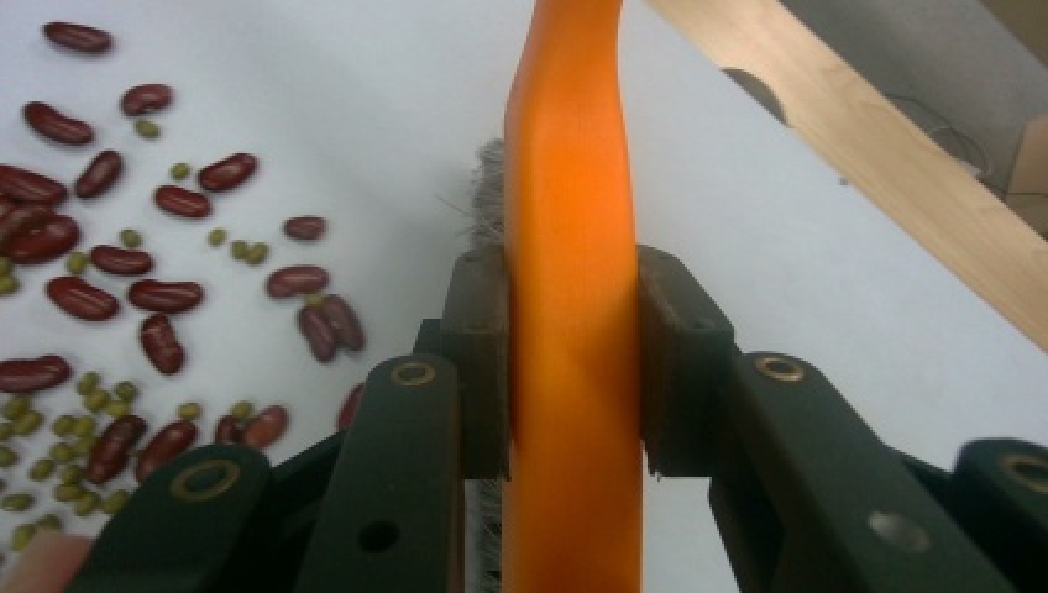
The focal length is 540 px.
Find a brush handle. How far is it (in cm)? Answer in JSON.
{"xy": [572, 487], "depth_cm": 7.8}
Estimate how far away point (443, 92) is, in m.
0.187
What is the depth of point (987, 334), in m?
0.248
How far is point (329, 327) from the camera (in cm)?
15.0
